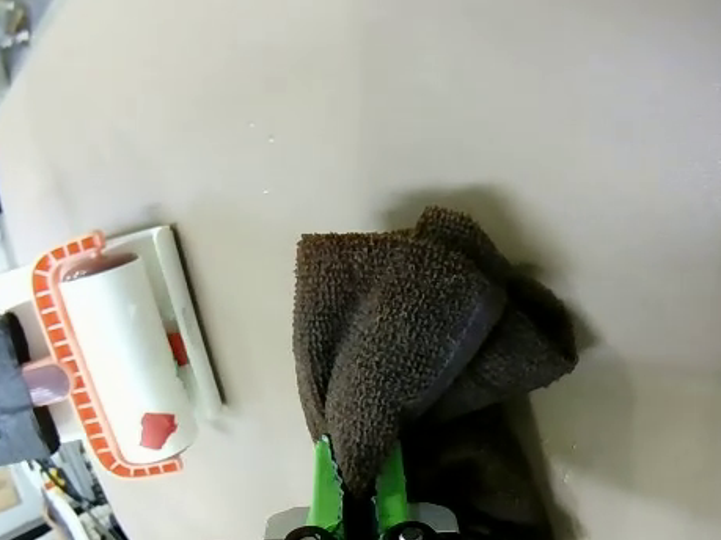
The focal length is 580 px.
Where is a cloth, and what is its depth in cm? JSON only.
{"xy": [418, 342], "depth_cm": 11.8}
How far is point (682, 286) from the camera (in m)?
0.112
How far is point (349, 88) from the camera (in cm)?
16.5
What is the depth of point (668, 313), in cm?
11.6
